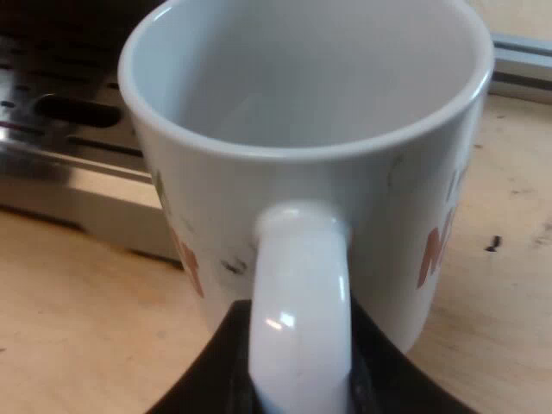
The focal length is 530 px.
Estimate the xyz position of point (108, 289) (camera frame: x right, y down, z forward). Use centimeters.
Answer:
(-10.1, 4.2, 30.5)

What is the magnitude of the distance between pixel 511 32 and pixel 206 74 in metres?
0.37

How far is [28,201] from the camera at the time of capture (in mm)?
308

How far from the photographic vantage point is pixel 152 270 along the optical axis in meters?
0.31

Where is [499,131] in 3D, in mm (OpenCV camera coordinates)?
(150, -59, 369)

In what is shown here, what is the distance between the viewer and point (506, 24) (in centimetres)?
44.8

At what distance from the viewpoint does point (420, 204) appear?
0.12 metres

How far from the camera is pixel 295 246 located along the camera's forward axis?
0.10m

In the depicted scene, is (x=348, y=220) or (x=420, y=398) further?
(x=348, y=220)

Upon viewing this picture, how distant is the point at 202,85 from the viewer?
6.25 inches

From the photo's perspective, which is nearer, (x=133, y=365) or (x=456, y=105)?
(x=456, y=105)

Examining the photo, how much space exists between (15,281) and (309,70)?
0.23 metres

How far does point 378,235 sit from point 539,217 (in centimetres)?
24.5

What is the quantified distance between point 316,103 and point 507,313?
18.0cm

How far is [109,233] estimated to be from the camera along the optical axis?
30.0 cm

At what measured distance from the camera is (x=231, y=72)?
16.4cm

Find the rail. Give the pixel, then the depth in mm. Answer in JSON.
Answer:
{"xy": [522, 60], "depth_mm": 366}

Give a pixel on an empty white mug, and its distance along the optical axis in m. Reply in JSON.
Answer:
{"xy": [379, 216], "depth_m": 0.114}

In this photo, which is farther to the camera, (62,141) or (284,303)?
(62,141)
